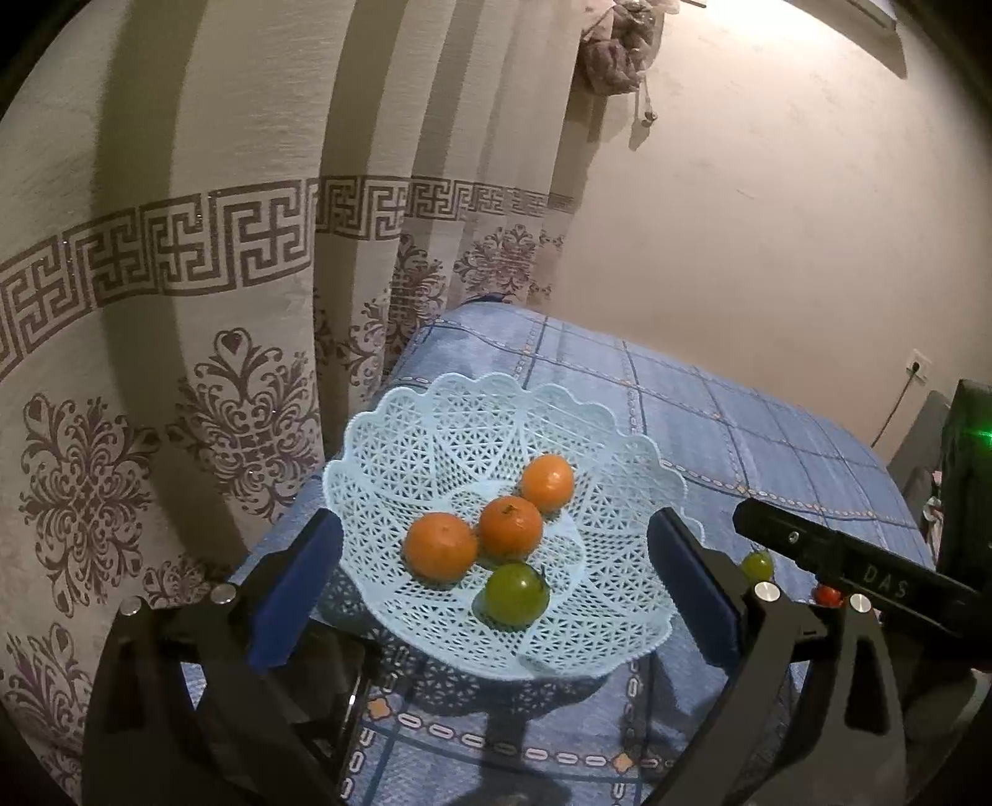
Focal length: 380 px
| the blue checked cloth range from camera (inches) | 5.1 |
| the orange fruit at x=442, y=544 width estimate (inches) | 1.5 |
